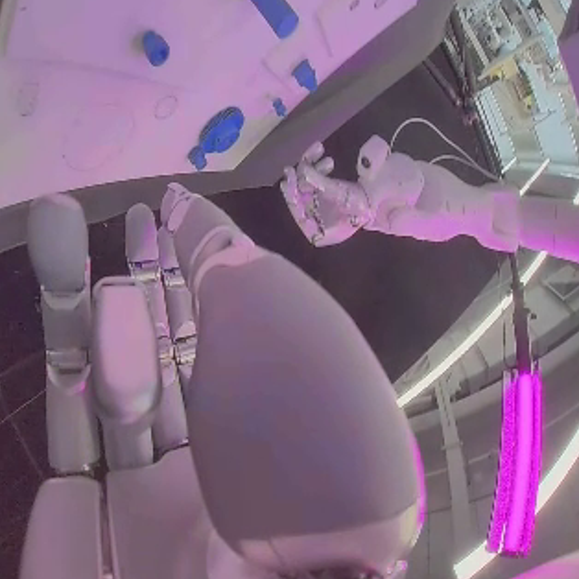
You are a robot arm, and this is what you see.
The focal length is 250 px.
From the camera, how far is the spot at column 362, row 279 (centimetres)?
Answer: About 104.0 cm from the camera.
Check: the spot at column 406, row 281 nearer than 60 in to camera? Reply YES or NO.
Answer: YES
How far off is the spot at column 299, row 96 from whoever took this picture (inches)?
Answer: Looks like 13.9 in.
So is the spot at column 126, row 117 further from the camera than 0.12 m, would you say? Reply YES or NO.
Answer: YES
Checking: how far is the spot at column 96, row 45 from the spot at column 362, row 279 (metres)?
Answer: ~1.040 m
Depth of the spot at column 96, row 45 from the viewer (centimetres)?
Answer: 8.8 cm or so.
